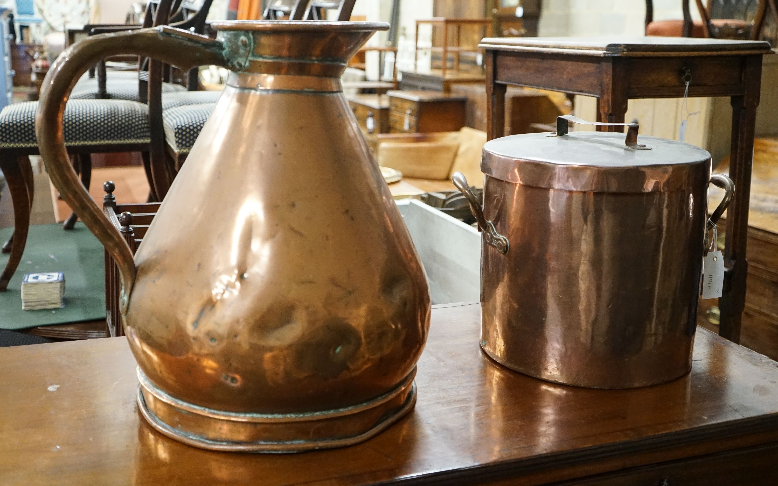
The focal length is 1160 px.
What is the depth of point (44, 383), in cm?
119.5
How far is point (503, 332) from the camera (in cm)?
125.0
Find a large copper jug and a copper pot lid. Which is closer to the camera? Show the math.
Large copper jug: pixel (264, 248), depth ~ 102.6 cm
Copper pot lid: pixel (596, 160), depth ~ 117.6 cm
Comparison: 102.6 < 117.6
Closer: large copper jug
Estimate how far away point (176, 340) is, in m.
1.041
